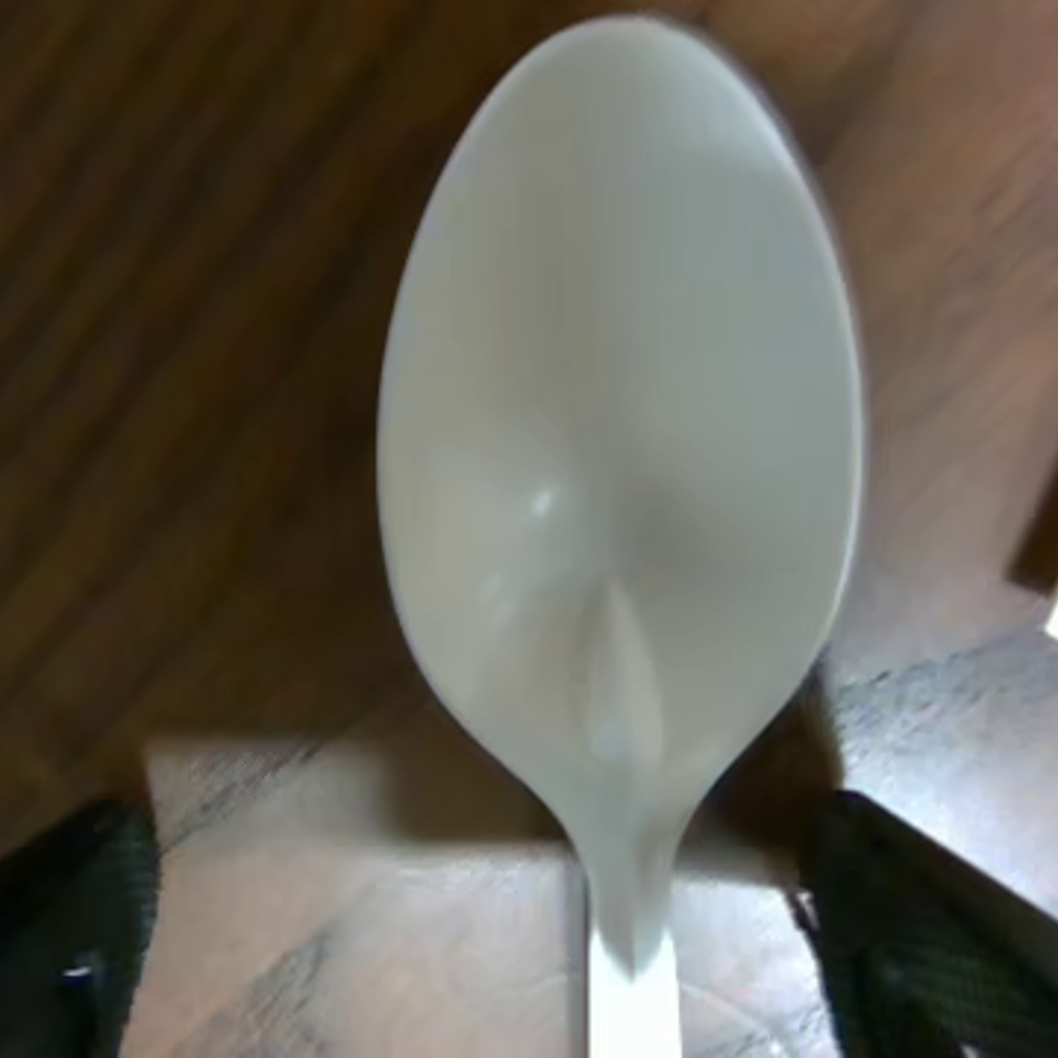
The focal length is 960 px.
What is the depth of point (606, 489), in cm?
8.3
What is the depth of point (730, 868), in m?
0.10
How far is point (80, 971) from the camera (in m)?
0.08
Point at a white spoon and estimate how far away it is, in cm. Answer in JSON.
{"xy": [624, 386], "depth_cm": 8.0}
